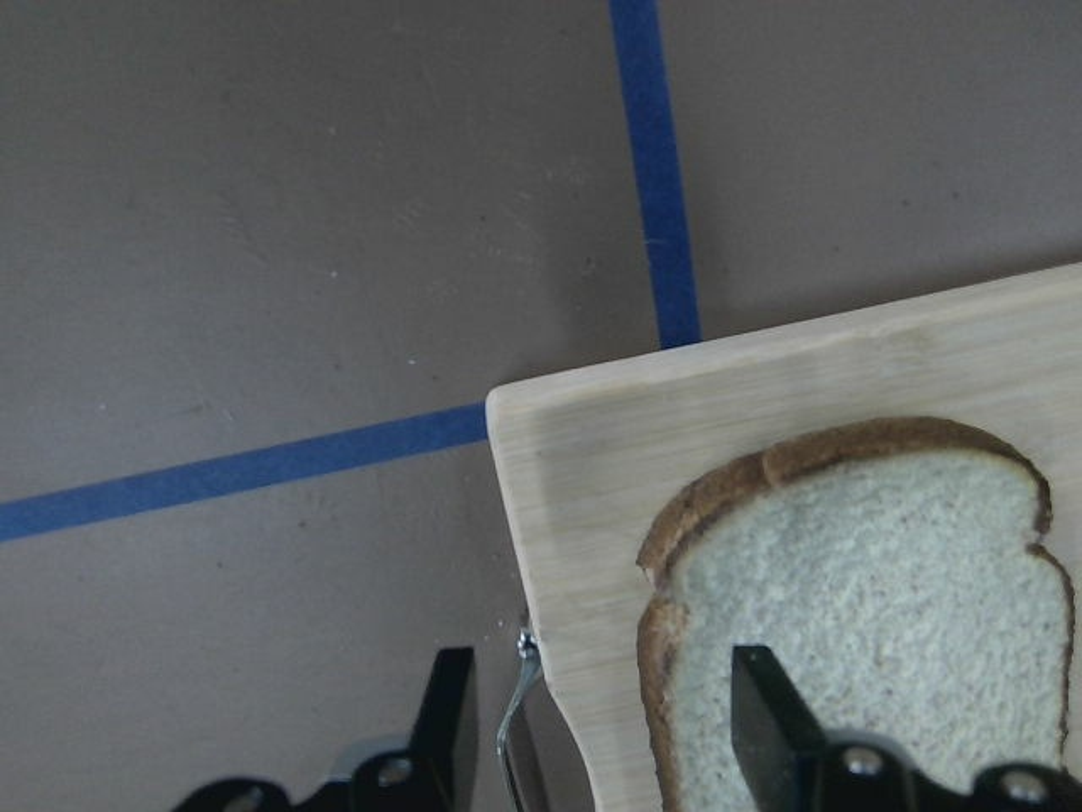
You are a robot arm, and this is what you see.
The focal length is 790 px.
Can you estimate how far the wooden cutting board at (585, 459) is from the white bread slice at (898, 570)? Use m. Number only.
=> 0.077
